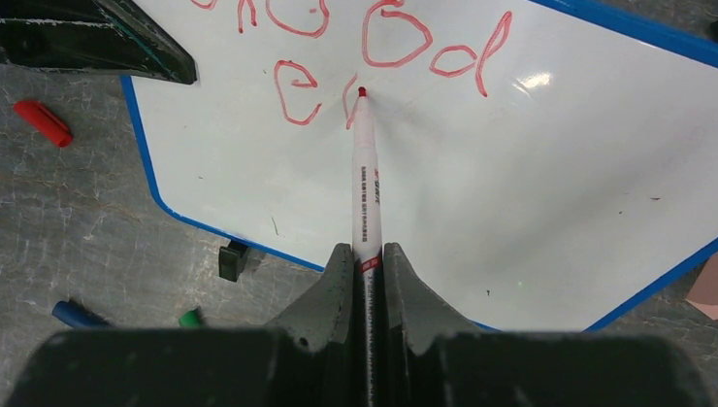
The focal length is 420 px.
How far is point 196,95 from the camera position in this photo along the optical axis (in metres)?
0.210

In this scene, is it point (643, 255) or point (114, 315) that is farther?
point (114, 315)

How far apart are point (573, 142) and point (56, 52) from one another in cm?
23.1

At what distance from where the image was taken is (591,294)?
225 millimetres

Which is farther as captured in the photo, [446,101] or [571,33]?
[446,101]

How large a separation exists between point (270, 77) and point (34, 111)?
0.757 ft

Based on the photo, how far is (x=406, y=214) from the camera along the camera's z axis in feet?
0.741

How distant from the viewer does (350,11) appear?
156mm

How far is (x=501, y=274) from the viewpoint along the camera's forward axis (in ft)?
0.776

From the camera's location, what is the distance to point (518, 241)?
0.215 meters

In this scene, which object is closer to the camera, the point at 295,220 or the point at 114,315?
the point at 295,220

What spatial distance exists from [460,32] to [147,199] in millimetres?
263

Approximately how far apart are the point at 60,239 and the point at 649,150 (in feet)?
1.240

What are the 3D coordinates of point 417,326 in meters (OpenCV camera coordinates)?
(0.011, 0.023, 0.077)

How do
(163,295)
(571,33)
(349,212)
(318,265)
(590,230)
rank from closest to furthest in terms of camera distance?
(571,33), (590,230), (349,212), (318,265), (163,295)

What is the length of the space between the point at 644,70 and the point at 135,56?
20.9 centimetres

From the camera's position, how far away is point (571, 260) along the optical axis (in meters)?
0.212

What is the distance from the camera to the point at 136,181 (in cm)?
31.8

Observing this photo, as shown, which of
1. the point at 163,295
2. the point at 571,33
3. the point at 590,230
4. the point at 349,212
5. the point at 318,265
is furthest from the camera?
the point at 163,295

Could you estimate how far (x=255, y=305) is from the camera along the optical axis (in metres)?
0.317

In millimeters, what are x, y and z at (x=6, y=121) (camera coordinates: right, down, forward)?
(-263, -61, 321)

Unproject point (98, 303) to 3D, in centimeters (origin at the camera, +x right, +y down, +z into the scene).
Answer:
(-19.6, 7.5, 32.1)

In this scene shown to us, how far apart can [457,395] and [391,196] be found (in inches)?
7.54
